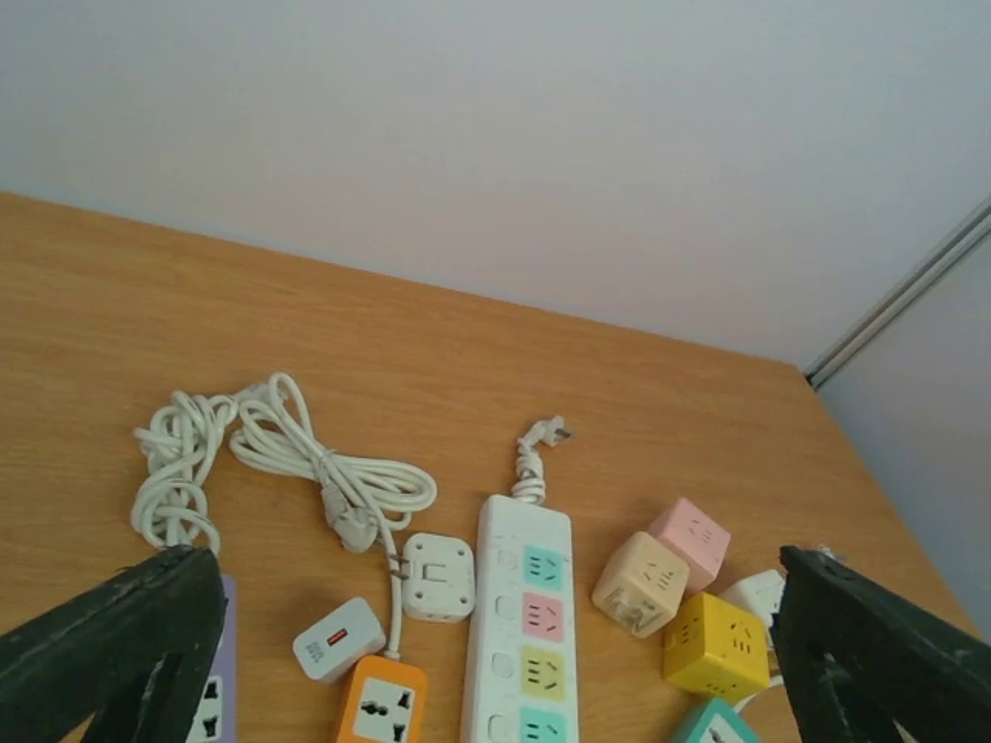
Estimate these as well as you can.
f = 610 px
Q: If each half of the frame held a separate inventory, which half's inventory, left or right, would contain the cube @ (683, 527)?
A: Right.
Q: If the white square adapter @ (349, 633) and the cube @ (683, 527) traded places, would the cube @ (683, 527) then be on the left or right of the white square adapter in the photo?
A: Left.
